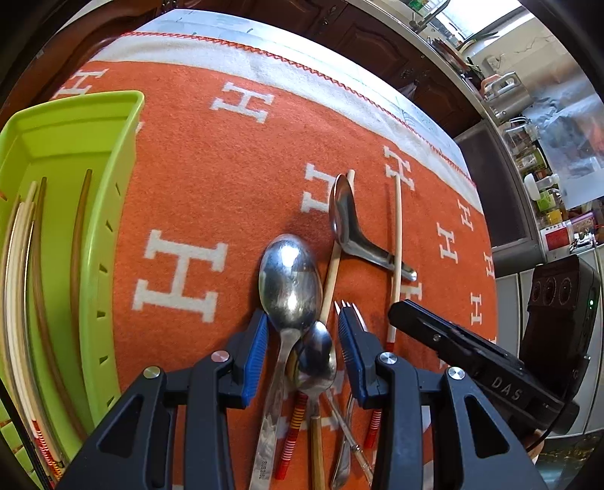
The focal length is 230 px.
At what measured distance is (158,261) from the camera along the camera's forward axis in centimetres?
10.7

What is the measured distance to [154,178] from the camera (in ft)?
0.38

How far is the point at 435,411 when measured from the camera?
59 millimetres

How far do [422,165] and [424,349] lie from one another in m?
0.23

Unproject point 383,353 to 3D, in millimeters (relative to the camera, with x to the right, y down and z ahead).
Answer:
(31, 36, 78)

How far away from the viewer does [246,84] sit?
0.16 m

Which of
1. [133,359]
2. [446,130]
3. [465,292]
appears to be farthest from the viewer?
[446,130]

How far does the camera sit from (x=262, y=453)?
9.9 centimetres

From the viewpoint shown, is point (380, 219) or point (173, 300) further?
point (380, 219)

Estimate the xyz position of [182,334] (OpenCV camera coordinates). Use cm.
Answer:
(-6.1, 4.1, 10.5)

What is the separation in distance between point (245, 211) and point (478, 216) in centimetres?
42.4

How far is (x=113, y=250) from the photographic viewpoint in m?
0.09

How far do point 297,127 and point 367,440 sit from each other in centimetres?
25.9

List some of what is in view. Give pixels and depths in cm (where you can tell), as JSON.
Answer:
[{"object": "smaller spoon", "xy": [315, 354], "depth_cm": 11.6}, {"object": "orange cloth", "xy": [196, 158], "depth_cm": 13.0}, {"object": "fork", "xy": [360, 318]}, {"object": "green tray", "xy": [110, 210], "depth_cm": 7.8}, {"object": "soup spoon", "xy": [345, 222], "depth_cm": 14.6}, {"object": "big spoon", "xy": [288, 281], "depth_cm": 12.4}]

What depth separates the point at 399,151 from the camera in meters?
0.24

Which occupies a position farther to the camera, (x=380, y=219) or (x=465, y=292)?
(x=465, y=292)

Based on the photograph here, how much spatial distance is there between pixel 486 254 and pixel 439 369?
25.9 centimetres

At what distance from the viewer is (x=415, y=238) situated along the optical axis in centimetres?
20.9
